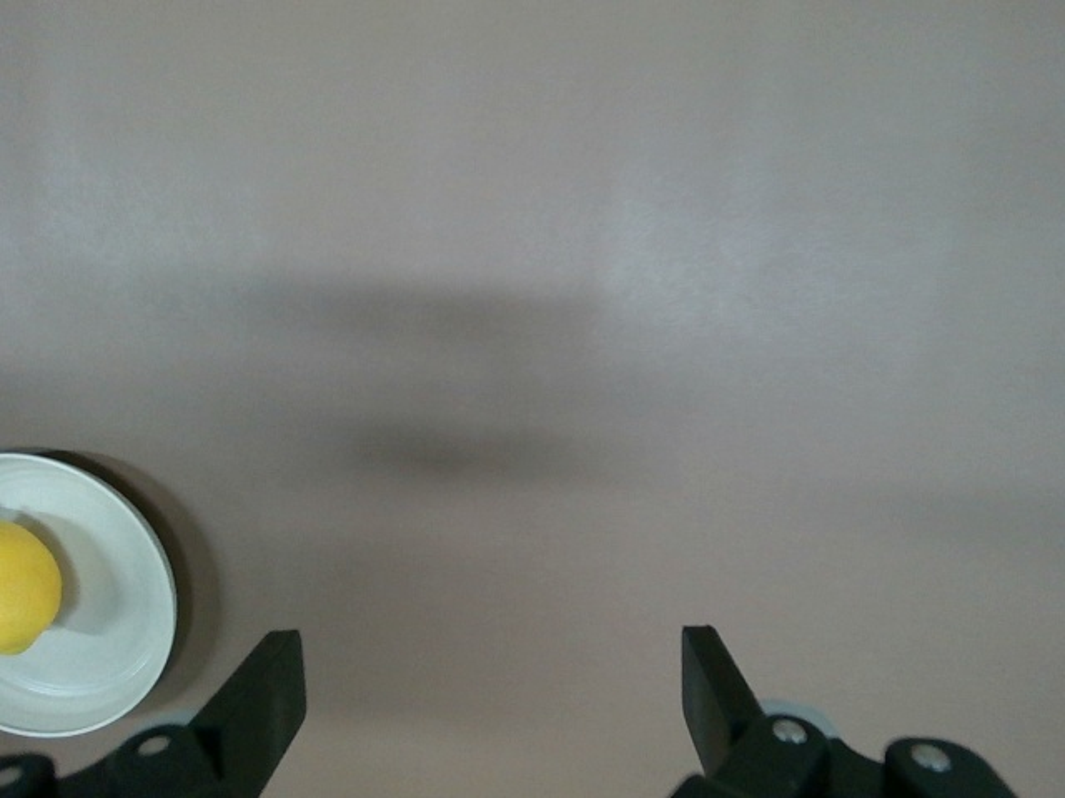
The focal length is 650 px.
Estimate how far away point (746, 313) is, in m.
0.374
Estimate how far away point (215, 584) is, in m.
0.433
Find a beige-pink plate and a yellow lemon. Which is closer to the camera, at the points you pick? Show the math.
Beige-pink plate: at (117, 632), depth ≈ 43.3 cm
Yellow lemon: at (22, 591), depth ≈ 39.1 cm
Compare the depths: 39.1 < 43.3
Answer: yellow lemon
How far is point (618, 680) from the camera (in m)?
0.424
